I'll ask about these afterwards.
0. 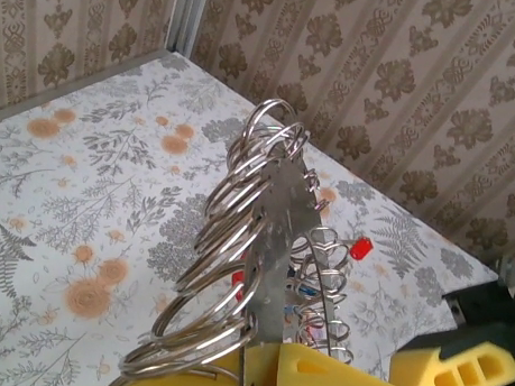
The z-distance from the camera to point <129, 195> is 565mm.
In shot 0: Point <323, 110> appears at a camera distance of 814mm.
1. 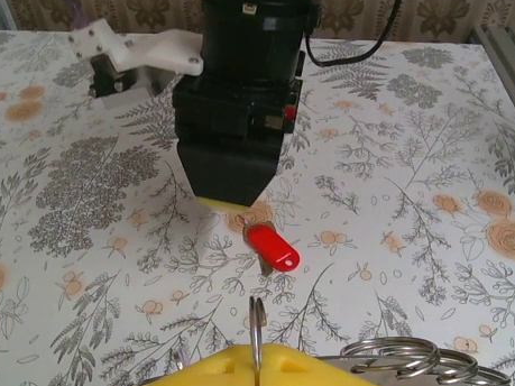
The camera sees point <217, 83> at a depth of 236mm.
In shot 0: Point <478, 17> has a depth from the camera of 624mm.
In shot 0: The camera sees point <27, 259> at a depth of 456mm.
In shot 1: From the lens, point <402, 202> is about 364mm away.
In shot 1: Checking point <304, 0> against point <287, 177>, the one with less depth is point <304, 0>.
